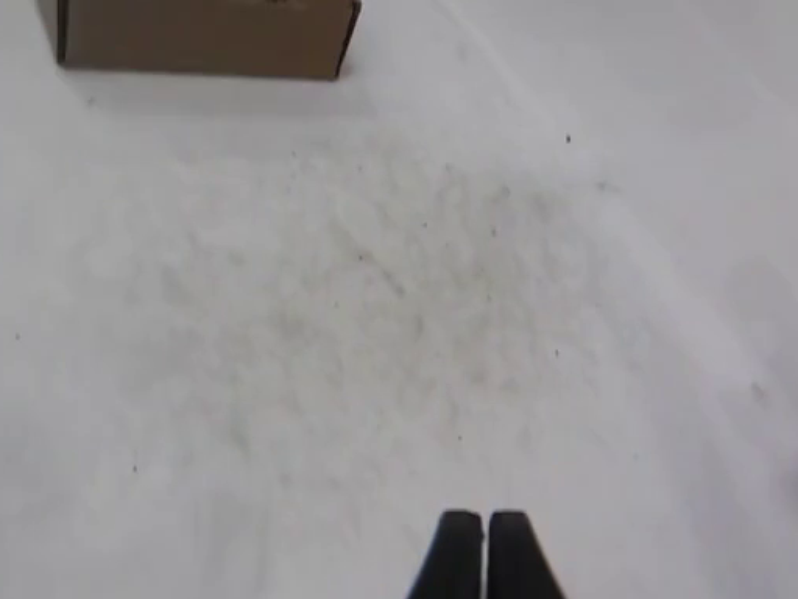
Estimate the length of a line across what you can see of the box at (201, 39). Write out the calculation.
Actual span: about 12.6 cm
Edges: (55, 39), (349, 39)
Span in the image = 349 - 55 = 294 px
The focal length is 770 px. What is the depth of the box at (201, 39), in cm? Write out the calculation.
Distance = focal length * actual span / span in the image = 770 * 12.6 / 294 = 33.0 cm
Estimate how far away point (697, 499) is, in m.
0.307
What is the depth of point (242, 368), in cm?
25.7
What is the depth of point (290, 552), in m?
0.221
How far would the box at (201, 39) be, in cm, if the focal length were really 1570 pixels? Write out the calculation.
Distance = focal length * actual span / span in the image = 1570 * 12.6 / 294 = 67.3 cm
